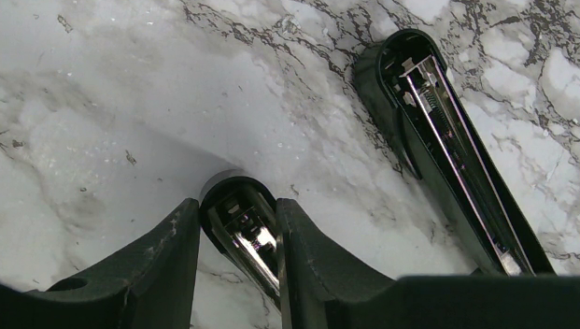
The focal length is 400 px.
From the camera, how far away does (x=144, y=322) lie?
6.5cm

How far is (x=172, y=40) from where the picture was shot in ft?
0.49

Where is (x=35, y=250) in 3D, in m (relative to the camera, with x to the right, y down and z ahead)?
(-0.102, 0.034, 0.153)

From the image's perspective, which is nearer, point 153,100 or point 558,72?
point 153,100

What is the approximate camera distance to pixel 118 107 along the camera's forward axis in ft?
0.49

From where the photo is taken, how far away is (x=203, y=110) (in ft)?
0.52

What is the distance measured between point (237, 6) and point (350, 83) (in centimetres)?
5.7

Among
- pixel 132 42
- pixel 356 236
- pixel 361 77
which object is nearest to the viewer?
pixel 132 42

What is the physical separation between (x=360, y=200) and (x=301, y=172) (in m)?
0.03

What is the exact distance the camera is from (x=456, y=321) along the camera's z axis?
3.4 centimetres

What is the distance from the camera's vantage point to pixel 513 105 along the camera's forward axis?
0.20 metres

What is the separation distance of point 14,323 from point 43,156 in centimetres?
13.2

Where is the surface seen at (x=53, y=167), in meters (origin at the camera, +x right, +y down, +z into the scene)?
(-0.091, 0.001, 0.148)

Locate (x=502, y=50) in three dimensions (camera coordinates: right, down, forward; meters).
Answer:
(0.096, -0.052, 0.190)

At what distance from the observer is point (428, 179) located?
0.18 meters

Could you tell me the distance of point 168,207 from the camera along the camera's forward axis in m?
0.16

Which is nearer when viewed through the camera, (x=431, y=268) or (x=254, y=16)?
(x=254, y=16)

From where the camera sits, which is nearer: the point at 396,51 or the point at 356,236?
the point at 396,51

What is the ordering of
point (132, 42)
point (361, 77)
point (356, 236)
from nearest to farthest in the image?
point (132, 42) < point (361, 77) < point (356, 236)

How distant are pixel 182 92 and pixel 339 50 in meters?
0.07

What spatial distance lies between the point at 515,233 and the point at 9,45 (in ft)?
0.71

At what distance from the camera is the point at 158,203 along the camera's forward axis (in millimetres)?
163
